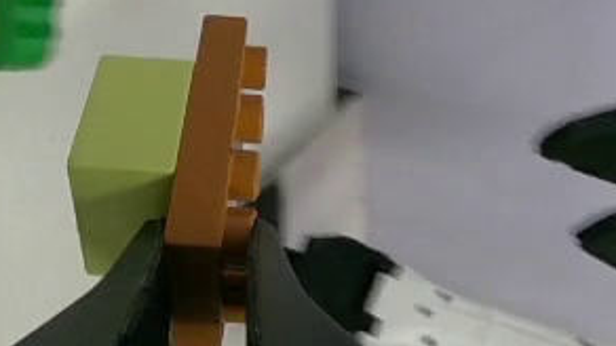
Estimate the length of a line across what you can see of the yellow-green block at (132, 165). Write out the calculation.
Real size: about 1.9 cm
Edges: (68, 154), (174, 173)
Size in the image = sqrt((174 - 68)^2 + (173 - 154)^2) = 108 px
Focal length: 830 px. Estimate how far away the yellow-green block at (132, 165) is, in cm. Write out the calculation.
Depth = focal length * real size / size in the image = 830 * 1.9 / 108 = 14.6 cm
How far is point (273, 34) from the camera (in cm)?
72.6
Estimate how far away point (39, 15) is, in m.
0.428
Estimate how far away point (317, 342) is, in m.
0.090
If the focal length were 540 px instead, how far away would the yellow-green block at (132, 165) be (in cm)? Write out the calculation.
Depth = focal length * real size / size in the image = 540 * 1.9 / 108 = 9.5 cm
